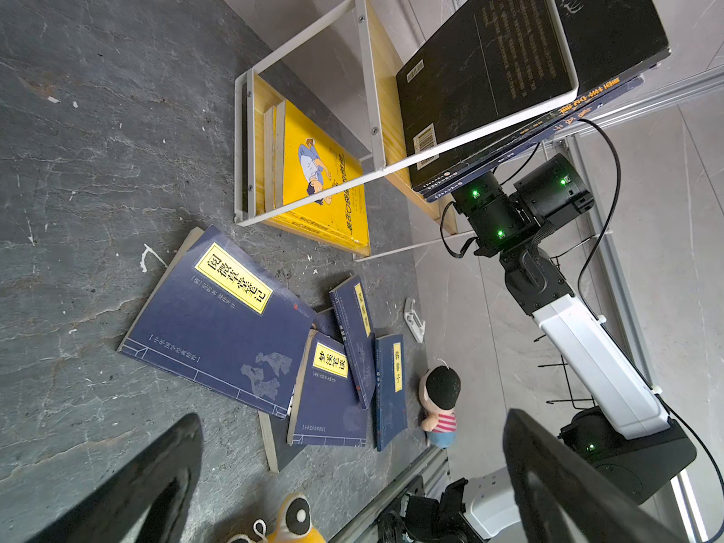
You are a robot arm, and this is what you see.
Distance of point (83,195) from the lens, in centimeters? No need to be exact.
25cm.
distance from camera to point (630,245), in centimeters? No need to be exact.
75cm.
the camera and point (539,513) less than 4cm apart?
Nope.
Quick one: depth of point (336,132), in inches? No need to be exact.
26in.
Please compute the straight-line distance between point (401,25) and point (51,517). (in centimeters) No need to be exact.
69cm.
